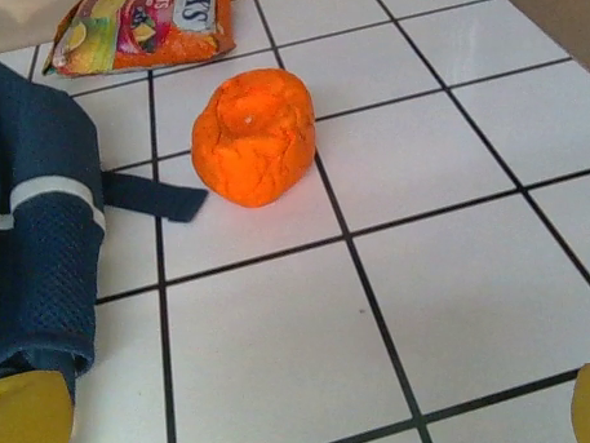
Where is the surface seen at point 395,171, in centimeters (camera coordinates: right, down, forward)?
(5.9, -3.0, 29.7)

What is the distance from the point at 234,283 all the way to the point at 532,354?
0.465ft

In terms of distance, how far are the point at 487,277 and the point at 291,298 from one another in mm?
95

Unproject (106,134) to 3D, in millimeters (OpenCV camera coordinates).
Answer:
(-131, -60, 356)

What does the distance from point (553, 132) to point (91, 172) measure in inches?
10.55

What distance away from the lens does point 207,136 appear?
0.263 metres

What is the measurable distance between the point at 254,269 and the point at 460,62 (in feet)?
0.711

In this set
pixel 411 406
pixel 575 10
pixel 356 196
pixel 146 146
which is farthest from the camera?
pixel 575 10

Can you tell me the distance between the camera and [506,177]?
0.927ft

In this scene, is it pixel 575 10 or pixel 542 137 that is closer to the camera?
pixel 542 137

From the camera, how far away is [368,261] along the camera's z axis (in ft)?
0.848

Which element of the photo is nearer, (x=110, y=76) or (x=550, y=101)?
(x=550, y=101)

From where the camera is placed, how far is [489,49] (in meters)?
0.364

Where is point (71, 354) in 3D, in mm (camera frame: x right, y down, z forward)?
(-97, 57, 223)

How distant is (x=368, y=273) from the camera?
0.254 m

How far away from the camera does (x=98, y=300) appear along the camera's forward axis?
26.5 cm

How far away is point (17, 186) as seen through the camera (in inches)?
9.68

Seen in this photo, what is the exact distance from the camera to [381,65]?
14.49 inches

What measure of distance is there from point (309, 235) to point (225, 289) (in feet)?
0.173

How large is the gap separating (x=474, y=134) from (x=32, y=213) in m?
0.247

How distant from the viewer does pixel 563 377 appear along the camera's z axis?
0.683ft

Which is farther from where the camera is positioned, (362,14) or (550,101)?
(362,14)

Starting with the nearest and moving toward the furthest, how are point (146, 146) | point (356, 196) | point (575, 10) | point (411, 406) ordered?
1. point (411, 406)
2. point (356, 196)
3. point (146, 146)
4. point (575, 10)
